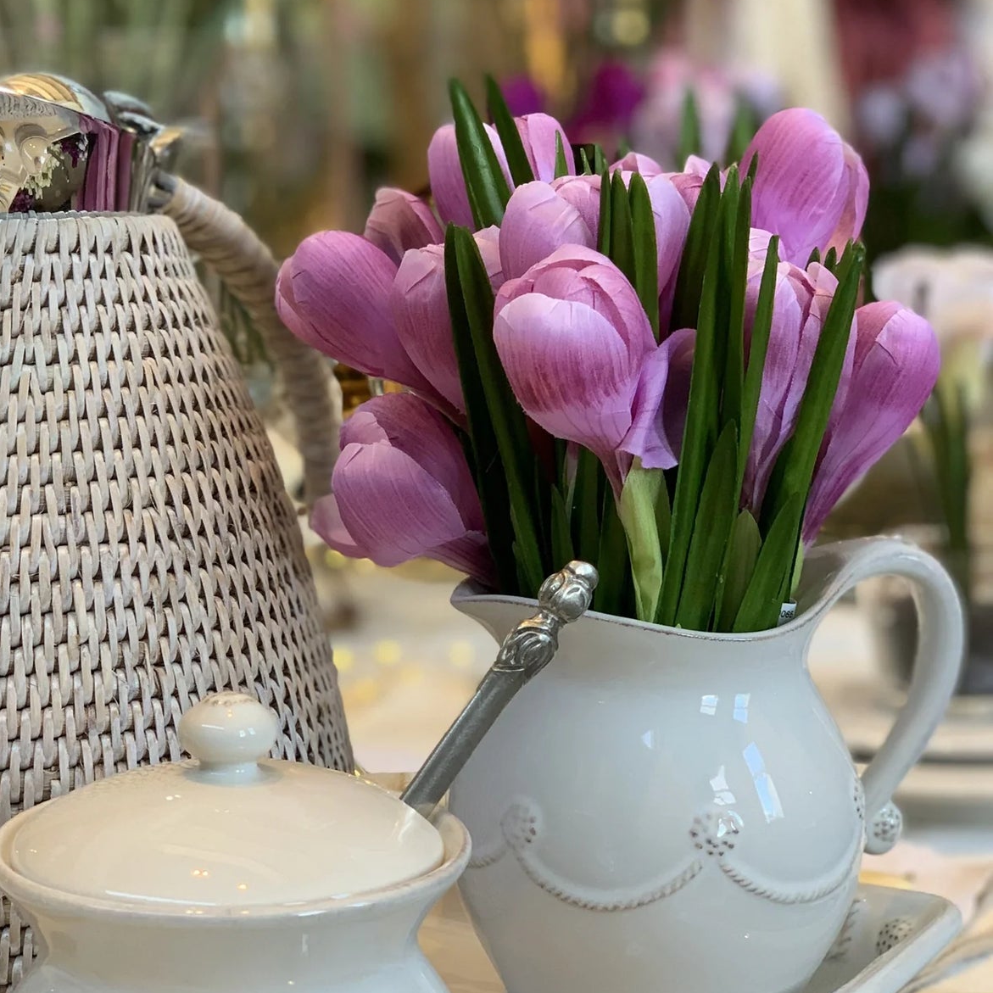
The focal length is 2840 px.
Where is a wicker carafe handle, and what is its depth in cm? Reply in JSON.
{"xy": [279, 343], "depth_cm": 85.2}
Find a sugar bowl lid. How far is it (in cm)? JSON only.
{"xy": [225, 827], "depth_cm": 62.5}
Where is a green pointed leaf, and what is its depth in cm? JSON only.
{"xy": [696, 423], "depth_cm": 70.9}
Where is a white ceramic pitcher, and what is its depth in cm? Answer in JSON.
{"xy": [683, 824], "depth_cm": 71.6}
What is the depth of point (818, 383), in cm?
71.9
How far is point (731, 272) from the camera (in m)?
0.708
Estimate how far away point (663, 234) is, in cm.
72.7
